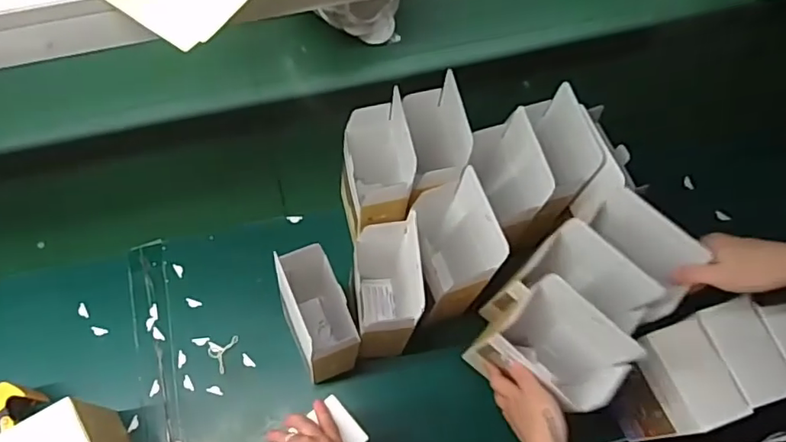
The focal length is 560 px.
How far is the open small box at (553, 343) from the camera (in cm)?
66.6
